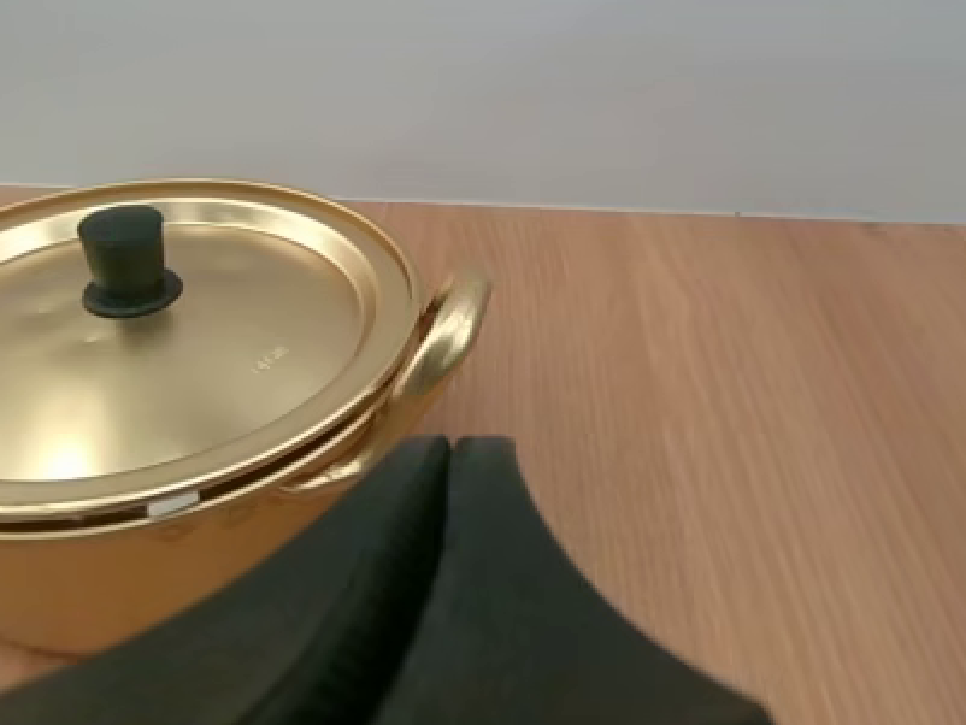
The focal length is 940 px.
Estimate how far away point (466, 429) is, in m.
0.346
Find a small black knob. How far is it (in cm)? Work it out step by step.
Position in the image: (126, 258)
Opposite edges: (126, 205), (134, 315)
Size in the image = √((134 - 126)² + (315 - 205)²) = 110 px
Physical size ≈ 3.2 cm
Depth = focal length × physical size / size in the image = 940 × 3.2 / 110 = 27.3 cm
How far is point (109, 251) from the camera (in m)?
0.256
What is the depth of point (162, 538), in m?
0.213
